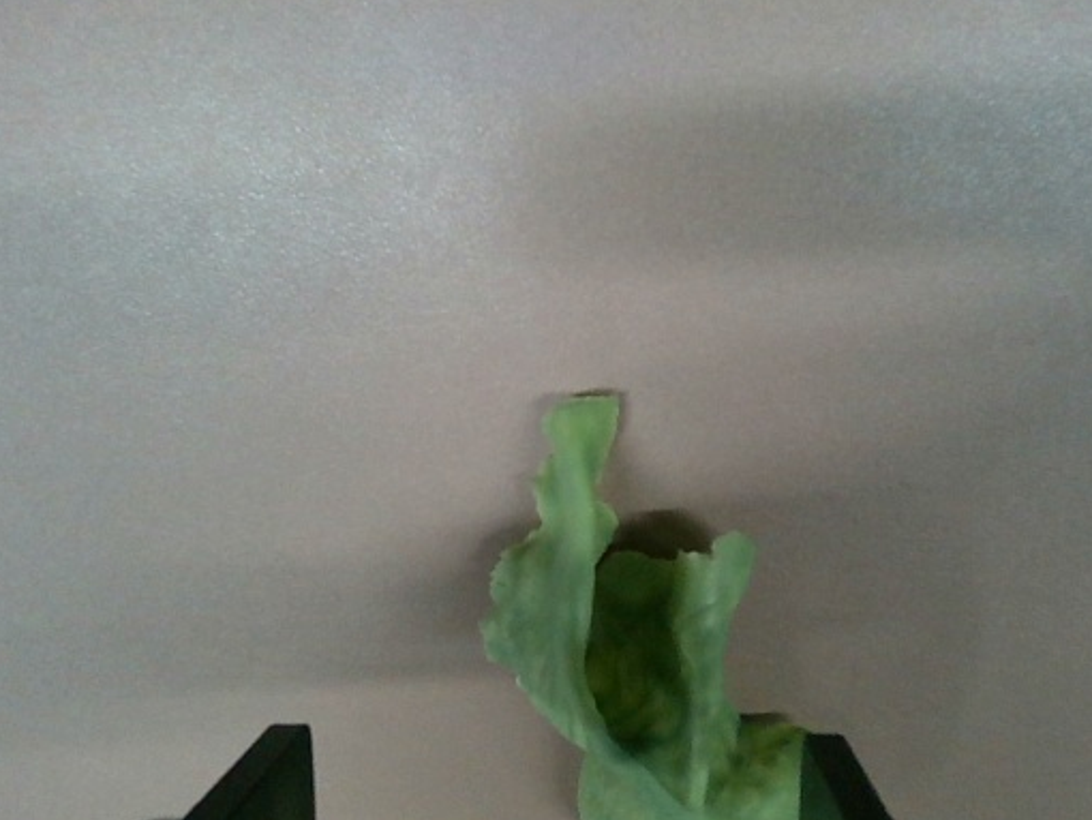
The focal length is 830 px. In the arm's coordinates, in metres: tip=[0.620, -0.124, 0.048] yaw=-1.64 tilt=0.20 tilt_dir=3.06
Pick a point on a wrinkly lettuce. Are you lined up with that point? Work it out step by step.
Wrinkly lettuce: pixel (611, 636)
Where the gripper would land: (563, 719)
Gap right in the picture ≈ 0.010 m
Gap up in the picture ≈ 0.010 m
Picture right, in the arm's axes = (cos(yaw), sin(yaw)) = (cos(-1.64), sin(-1.64)) = (-0.069, -0.998)
Picture up, in the arm's axes = (-sin(yaw), cos(yaw)) = (0.998, -0.069)
Move = gap right × picture right + gap up × picture up = 0.010 × (-0.069, -0.998) + 0.010 × (0.998, -0.069) = (0.009, -0.011) m
New position = tip + move = (0.620, -0.124) + (0.009, -0.011) = (0.629, -0.135) m
Length of the move = √(0.009² + (-0.011)²) = 0.014 m
Lined up (within 0.02 m)? 0.014 < 0.02, so yes
